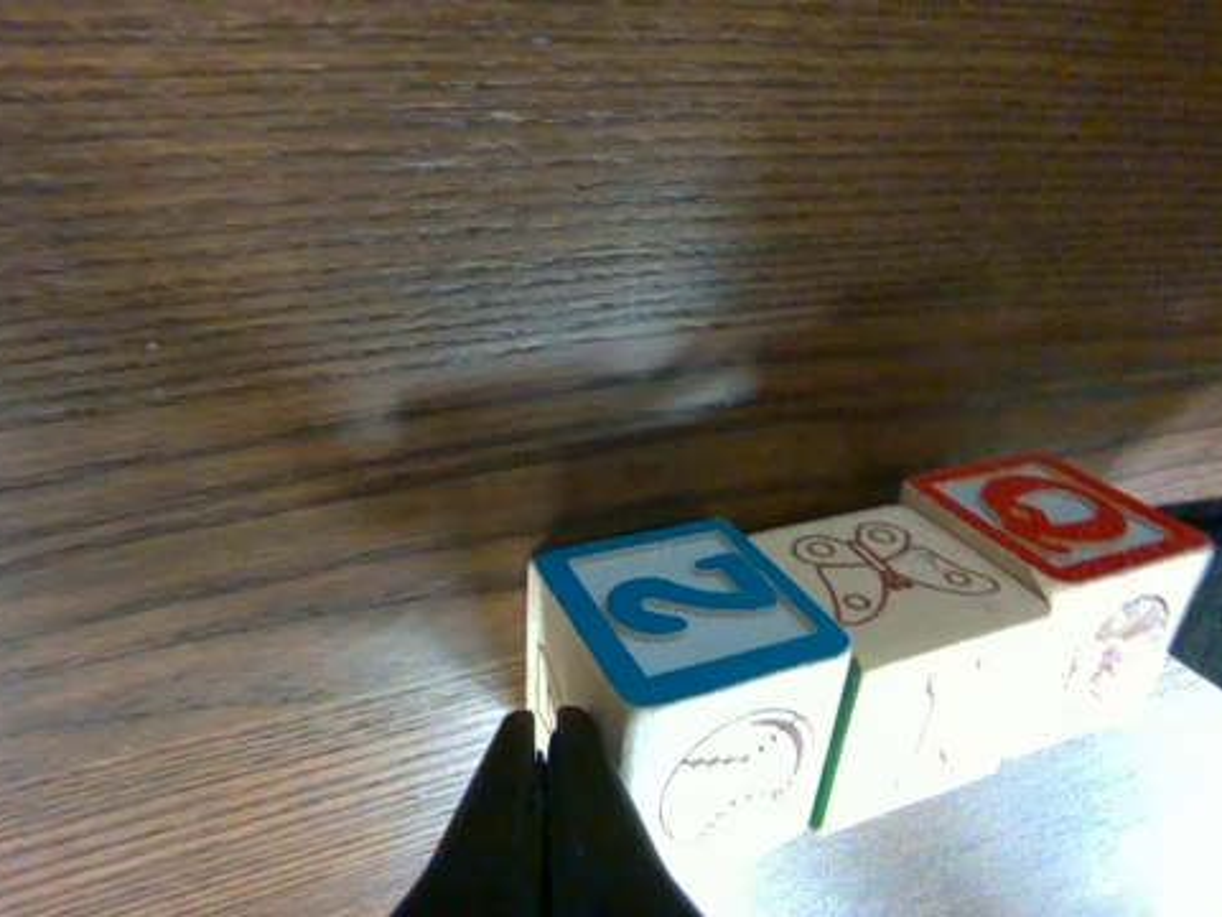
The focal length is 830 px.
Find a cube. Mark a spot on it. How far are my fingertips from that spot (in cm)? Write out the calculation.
Where the fingertips would meet: pixel (546, 753), depth ≈ 9.5 cm
Cube: pixel (686, 645), depth ≈ 9.4 cm
Ahead = object depth − fingertip depth = 9.4 − 9.5 = -0.1 cm
Right of the fingertips ≈ 1.6 cm
Down from the fingertips ≈ -1.3 cm
Distance = √(ahead² + right² + down²) = √((-0.1)² + 1.6² + (-1.3)²) = 2.1 cm
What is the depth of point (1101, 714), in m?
0.121
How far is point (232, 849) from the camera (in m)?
0.109
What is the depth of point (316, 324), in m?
0.084
